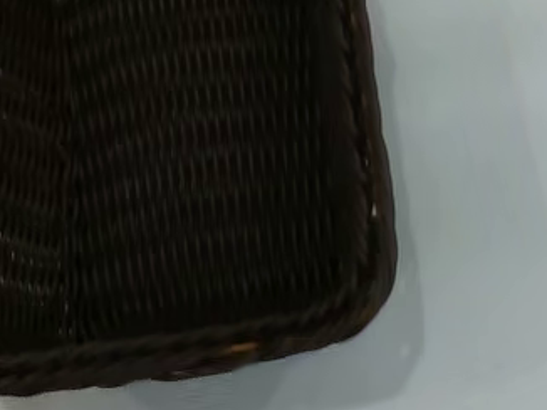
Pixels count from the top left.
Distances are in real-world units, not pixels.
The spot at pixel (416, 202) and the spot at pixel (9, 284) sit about 19.9 cm from each other.
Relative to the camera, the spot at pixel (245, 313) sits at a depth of 49.4 cm.
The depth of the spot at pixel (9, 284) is 46.9 cm.
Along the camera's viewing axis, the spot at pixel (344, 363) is 48.2 cm out.
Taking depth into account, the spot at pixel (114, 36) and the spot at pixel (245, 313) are 18.3 cm apart.
